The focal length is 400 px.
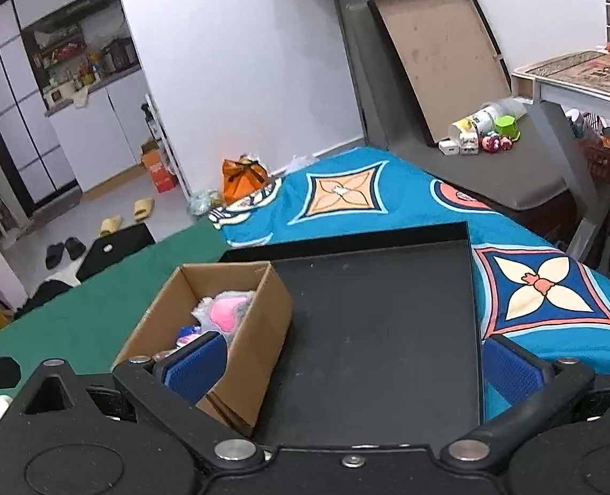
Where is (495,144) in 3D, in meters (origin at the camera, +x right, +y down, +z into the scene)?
(0.415, -0.229, 0.782)

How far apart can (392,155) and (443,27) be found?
415 mm

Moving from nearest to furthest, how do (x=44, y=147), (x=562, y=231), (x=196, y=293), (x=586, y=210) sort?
(x=196, y=293)
(x=586, y=210)
(x=562, y=231)
(x=44, y=147)

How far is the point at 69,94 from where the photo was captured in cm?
224.1

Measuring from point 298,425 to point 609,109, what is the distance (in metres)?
0.496

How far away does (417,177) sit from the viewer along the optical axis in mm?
715

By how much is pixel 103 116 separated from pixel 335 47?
1.679 meters

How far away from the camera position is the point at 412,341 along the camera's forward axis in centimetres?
43.7

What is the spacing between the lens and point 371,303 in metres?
0.505

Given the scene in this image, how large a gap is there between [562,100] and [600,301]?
256mm

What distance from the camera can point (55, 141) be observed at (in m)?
2.663

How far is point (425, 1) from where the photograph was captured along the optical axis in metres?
0.854

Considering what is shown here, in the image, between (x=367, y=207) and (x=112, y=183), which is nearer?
(x=367, y=207)

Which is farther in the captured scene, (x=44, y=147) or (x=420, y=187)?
(x=44, y=147)

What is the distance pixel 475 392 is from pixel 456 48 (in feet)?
2.931

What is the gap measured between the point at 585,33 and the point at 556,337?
2.410ft

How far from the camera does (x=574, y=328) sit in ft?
1.201

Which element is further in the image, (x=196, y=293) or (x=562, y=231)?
(x=562, y=231)

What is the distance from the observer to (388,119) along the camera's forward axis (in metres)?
0.907

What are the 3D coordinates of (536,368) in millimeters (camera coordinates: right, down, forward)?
(57, 31, 84)

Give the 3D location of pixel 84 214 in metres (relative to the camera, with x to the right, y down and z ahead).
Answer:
(-1.520, -0.214, 2.423)

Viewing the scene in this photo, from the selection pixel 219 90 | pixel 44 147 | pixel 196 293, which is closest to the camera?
pixel 196 293

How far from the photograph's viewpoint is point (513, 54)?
87.7 cm
